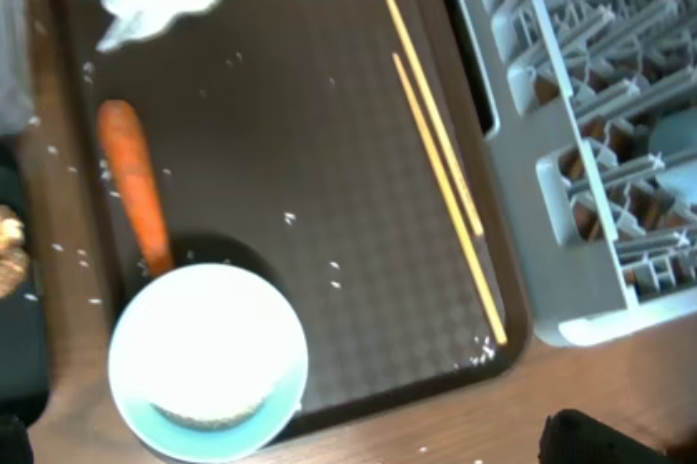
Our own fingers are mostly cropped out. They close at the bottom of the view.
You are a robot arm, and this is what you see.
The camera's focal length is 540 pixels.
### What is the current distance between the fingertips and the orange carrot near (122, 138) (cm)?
30.6 cm

